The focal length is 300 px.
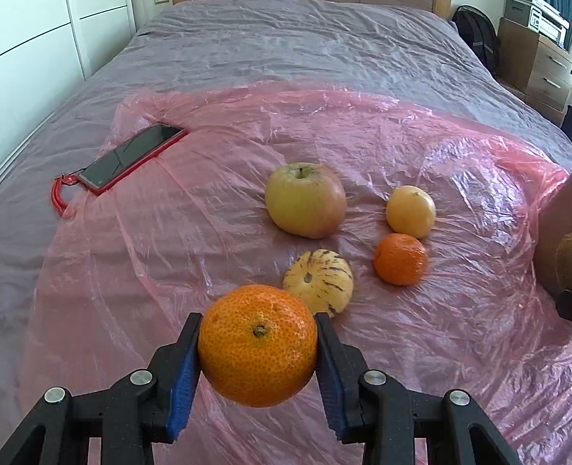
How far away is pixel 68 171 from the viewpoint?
13.09 inches

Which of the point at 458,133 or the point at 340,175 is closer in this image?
the point at 340,175

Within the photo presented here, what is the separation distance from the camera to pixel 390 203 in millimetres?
277

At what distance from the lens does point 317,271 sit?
206mm

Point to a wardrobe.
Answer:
(2,24)

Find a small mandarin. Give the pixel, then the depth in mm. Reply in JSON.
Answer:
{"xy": [401, 258], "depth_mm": 226}

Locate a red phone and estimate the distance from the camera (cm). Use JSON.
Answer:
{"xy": [131, 156], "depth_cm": 35.3}

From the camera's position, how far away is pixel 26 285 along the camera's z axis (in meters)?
0.205

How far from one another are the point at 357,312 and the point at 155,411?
0.182m

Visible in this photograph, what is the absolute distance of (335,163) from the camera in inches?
12.55

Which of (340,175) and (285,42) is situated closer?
(340,175)

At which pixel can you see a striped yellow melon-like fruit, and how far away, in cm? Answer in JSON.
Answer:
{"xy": [320, 281], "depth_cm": 20.2}

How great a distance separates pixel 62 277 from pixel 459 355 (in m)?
0.341

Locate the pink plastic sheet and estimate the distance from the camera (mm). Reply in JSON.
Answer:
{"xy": [167, 257], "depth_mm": 233}

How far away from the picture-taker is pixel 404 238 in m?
0.235

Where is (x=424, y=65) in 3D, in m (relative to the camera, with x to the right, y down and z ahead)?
(0.419, -0.489, 0.706)

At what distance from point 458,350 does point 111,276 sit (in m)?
0.287

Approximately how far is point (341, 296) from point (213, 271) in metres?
0.101

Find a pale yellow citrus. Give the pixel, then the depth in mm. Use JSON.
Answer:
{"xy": [410, 211], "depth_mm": 264}

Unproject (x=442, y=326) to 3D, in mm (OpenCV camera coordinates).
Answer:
(127, 73, 207)

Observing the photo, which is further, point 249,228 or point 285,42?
point 285,42

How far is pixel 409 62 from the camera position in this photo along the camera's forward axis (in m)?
0.704

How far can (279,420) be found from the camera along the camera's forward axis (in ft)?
0.516
